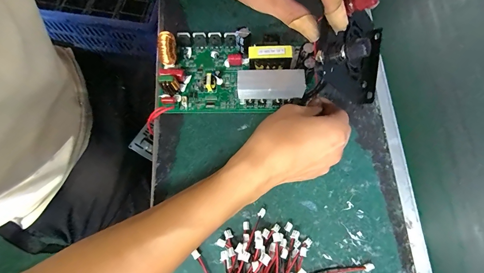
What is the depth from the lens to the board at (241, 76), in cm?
31.5
